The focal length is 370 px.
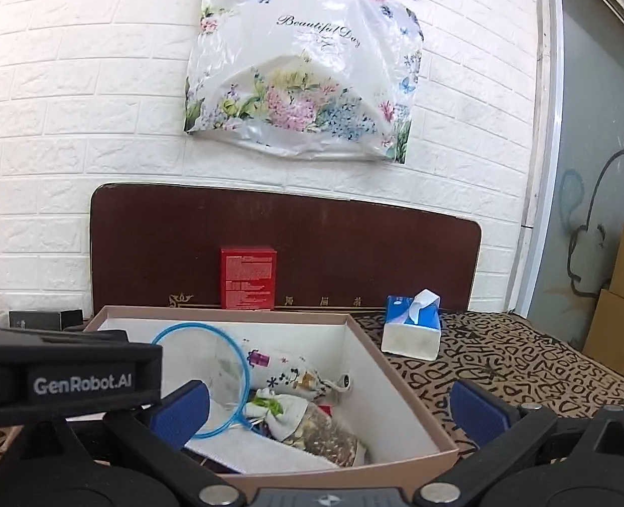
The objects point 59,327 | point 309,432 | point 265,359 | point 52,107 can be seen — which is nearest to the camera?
point 309,432

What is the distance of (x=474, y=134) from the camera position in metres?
0.806

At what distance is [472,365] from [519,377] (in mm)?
86

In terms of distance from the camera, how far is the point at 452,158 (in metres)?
0.795

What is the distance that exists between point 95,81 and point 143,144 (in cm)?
16.3

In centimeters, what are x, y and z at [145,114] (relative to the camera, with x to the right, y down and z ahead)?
(-29.3, -25.3, 58.7)

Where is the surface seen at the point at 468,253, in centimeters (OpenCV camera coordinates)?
(35.6, -0.6, 80.8)

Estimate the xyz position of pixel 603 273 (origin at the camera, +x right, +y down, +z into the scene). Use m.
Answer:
(1.064, 0.037, 1.071)

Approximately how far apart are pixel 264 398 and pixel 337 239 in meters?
0.446

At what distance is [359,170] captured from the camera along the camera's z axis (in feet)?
2.397

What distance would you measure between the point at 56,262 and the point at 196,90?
39.5 centimetres

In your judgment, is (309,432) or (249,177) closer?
(309,432)

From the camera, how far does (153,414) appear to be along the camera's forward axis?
0.302ft

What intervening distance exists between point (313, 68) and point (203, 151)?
9.34 inches

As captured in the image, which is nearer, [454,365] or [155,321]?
[155,321]

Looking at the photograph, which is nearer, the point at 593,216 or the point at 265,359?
the point at 265,359

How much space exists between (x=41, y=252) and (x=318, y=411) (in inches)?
23.28

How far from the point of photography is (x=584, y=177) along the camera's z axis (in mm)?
953

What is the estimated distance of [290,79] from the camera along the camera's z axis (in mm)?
590

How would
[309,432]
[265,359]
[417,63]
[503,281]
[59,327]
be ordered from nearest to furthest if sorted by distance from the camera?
[309,432]
[265,359]
[59,327]
[417,63]
[503,281]

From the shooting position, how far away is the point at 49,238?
1.868ft

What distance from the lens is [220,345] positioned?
0.390 metres

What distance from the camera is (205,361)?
1.297 feet
